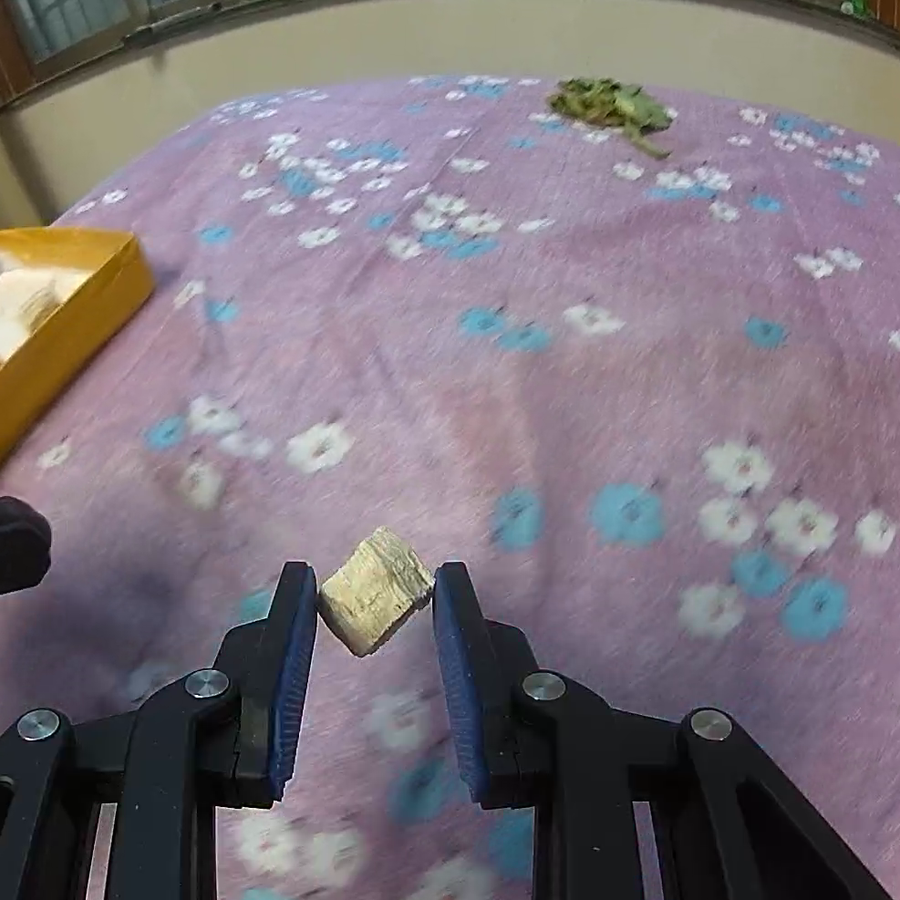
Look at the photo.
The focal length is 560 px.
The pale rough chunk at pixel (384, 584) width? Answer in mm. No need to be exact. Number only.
24
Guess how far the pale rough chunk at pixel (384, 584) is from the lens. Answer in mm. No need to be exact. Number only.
112
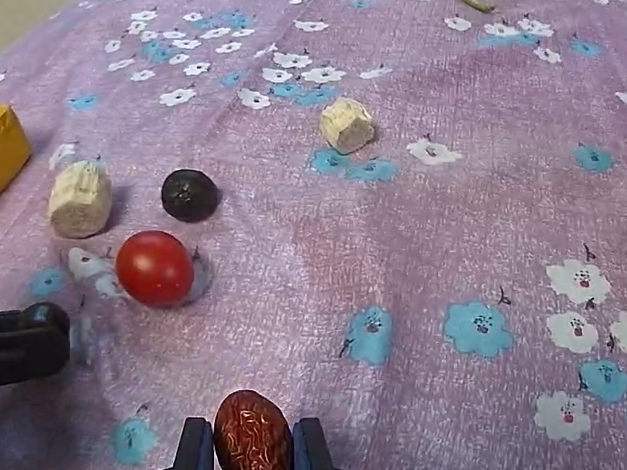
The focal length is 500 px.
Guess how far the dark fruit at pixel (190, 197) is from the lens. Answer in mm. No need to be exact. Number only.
216
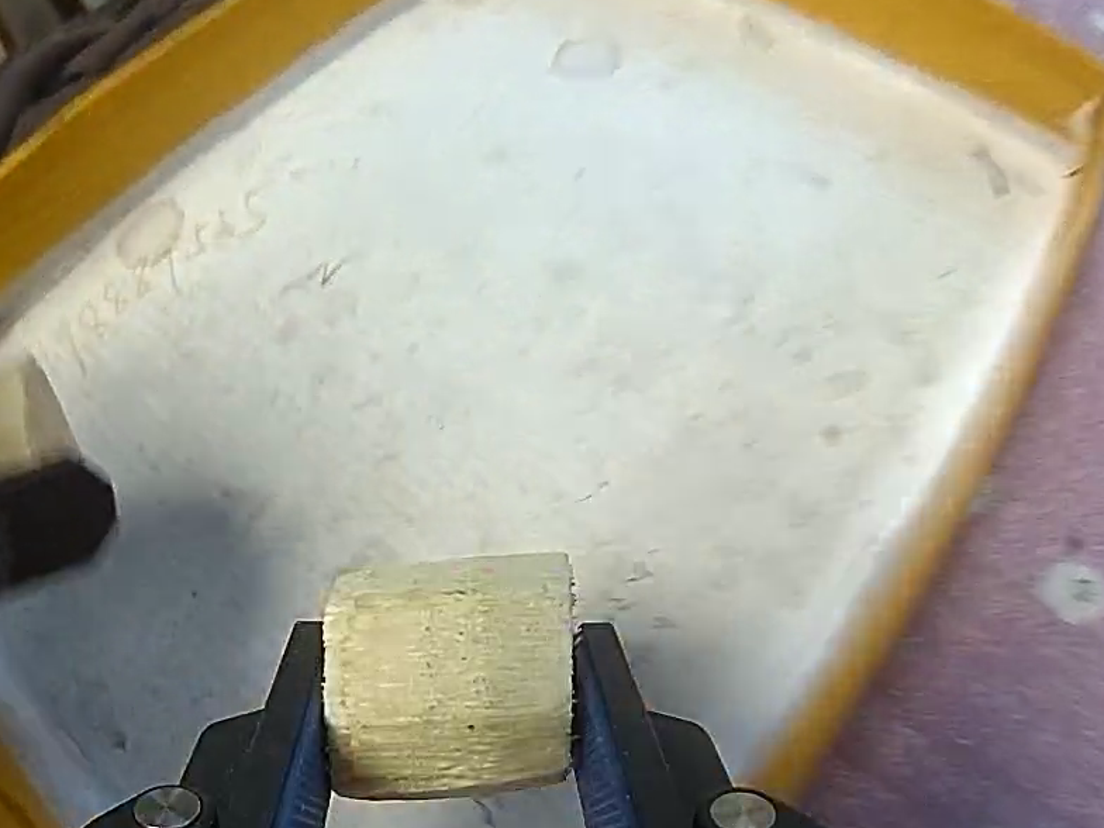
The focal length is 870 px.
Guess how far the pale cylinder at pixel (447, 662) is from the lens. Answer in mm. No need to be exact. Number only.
102
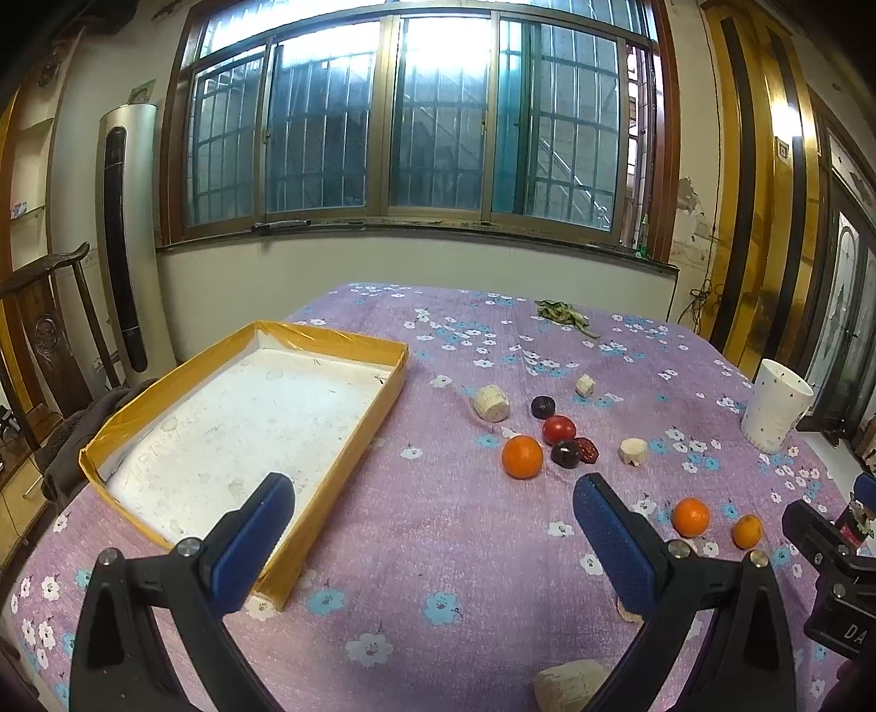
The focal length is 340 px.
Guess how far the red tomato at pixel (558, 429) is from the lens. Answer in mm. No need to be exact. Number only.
292
